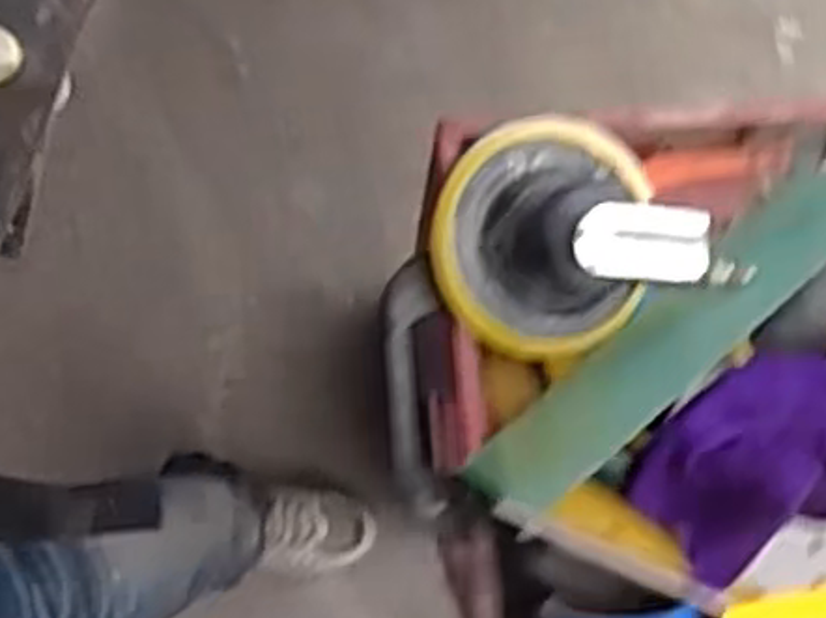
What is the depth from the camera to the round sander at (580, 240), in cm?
73.4
